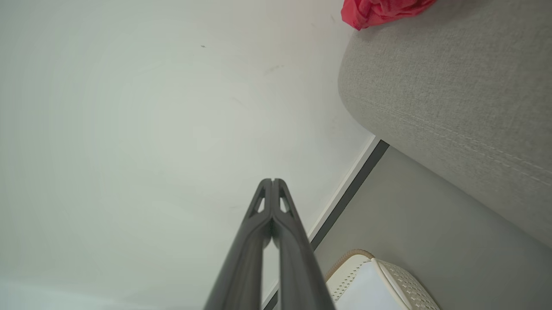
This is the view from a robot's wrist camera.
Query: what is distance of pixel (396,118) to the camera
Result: 25.2 cm
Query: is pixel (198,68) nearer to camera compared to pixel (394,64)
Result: No
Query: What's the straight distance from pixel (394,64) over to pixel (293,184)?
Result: 45.8 cm
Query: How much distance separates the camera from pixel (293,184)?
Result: 66.2 cm
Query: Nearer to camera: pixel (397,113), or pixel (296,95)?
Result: Pixel (397,113)
